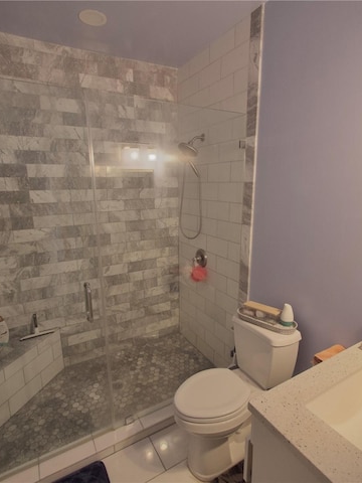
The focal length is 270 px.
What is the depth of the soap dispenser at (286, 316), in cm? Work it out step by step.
Opposite edges: (287, 303), (287, 326)
Real size ~ 13.6 cm
Size in pixels = 326 - 303 = 23 px
Distance = focal length * real size / size in pixels = 270 * 13.6 / 23 = 159.7 cm
